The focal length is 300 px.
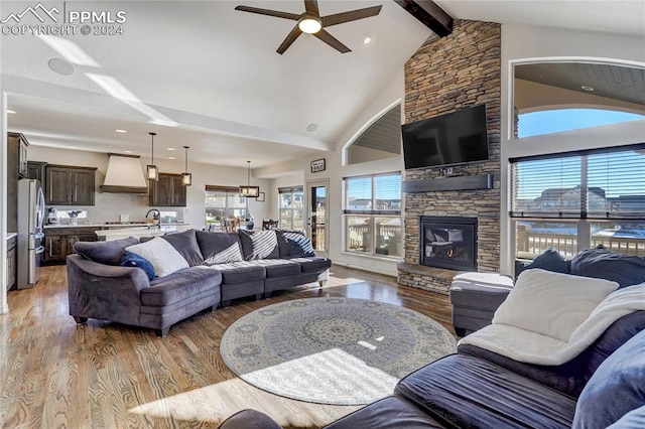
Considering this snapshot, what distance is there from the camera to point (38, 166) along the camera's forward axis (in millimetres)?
6922

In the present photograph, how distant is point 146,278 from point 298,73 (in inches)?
148

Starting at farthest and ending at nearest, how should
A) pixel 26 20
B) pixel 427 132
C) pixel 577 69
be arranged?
1. pixel 427 132
2. pixel 577 69
3. pixel 26 20

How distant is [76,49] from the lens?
359 cm

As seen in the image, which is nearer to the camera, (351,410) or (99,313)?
(351,410)

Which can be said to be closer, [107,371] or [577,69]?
[107,371]

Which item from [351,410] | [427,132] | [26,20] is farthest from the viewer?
[427,132]

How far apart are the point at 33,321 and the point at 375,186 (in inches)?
226

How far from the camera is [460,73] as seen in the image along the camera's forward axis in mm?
4859

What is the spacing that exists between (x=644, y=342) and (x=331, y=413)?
163cm

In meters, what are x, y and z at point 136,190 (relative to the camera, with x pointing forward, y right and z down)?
(8.17, -5.04, -0.64)

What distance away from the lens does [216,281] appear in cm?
385

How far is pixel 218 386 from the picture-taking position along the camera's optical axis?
2240mm

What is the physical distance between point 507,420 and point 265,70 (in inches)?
194

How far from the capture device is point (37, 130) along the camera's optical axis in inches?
223

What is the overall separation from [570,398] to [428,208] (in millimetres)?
4009

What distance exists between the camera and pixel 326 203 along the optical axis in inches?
298

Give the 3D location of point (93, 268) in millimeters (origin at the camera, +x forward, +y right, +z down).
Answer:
(3271, -2486, 585)

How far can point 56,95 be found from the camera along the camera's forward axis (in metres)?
3.92

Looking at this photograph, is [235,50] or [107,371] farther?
[235,50]

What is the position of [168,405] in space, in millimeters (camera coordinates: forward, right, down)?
(2012, -1025, 1273)

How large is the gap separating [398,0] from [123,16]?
11.1 ft

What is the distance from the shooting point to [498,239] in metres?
4.45
